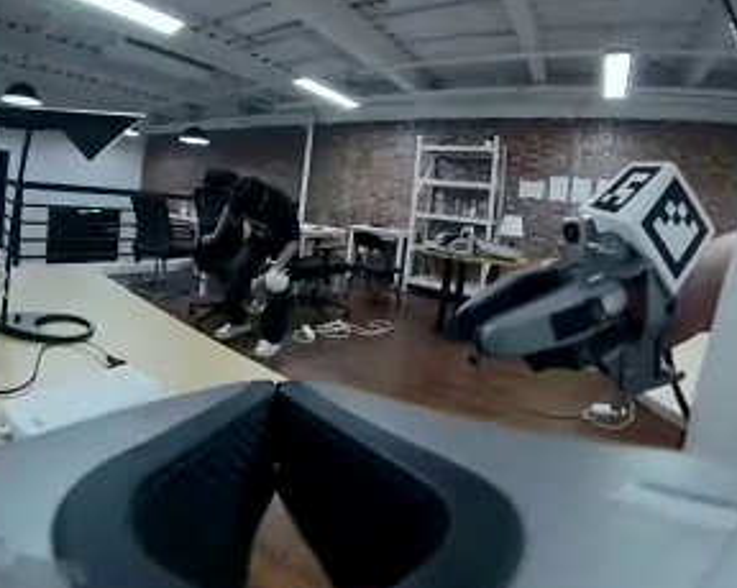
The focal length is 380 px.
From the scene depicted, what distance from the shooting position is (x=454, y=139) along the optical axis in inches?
176.11

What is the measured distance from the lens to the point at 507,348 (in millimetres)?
278

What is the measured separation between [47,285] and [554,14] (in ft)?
12.90

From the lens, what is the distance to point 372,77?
4.38 m

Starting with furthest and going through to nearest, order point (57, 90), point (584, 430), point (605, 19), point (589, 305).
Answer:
point (57, 90), point (605, 19), point (584, 430), point (589, 305)

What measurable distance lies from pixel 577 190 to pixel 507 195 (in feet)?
2.47

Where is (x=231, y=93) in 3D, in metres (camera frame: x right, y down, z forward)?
(-1.637, -2.476, 4.138)

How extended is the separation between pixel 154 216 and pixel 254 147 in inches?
85.76

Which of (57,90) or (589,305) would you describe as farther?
(57,90)

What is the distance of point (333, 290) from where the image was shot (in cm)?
405.2

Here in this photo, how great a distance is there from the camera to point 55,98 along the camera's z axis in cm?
344.8

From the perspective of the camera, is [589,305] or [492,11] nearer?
[589,305]

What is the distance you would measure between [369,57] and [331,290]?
7.741 feet

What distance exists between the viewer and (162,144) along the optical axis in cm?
460.8

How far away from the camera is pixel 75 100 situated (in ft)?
11.89

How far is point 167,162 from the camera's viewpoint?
4.66 m

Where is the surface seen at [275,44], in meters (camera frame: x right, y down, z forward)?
(-0.888, -2.622, 3.435)

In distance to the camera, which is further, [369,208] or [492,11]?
[369,208]

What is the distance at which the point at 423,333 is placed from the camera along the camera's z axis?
343.0cm

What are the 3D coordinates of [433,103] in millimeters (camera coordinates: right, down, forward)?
(881, -2232, 4382)

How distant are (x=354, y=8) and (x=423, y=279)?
299.2cm

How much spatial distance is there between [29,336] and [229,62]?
13.442 feet

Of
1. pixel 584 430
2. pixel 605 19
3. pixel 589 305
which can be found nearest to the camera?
pixel 589 305
